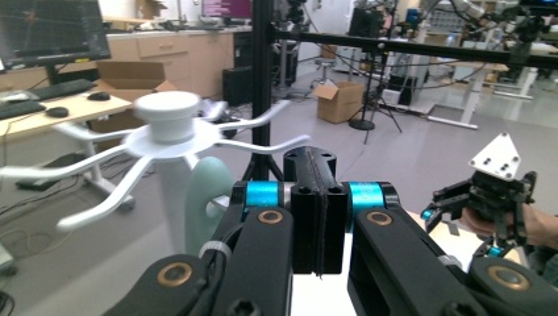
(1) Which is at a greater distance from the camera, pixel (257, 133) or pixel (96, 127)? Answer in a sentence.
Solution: Pixel (96, 127) is farther.
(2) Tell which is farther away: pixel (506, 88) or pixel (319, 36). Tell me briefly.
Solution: Pixel (506, 88), I'd say.
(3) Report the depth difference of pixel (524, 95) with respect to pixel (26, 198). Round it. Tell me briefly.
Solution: Approximately 2.6 metres.
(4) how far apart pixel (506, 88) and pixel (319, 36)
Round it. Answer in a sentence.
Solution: It comes to 4.6 metres.
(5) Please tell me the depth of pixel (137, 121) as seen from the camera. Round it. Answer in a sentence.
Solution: It's roughly 2.1 metres from the lens.
